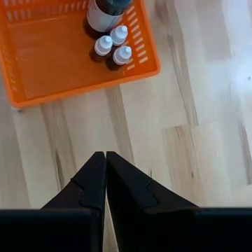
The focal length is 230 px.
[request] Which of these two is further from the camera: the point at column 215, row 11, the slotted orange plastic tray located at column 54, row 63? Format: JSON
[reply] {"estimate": "point at column 215, row 11"}
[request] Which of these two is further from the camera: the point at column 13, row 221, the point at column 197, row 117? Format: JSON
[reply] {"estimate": "point at column 197, row 117"}
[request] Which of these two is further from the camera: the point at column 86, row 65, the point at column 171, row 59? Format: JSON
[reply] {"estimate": "point at column 171, row 59"}
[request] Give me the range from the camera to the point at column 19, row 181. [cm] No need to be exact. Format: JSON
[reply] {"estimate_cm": 24}
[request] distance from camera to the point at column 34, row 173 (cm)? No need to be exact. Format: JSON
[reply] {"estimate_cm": 24}
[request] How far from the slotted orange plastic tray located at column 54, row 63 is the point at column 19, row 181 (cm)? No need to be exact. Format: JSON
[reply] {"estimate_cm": 14}
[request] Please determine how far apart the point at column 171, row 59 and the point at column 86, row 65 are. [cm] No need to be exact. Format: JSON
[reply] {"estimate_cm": 12}
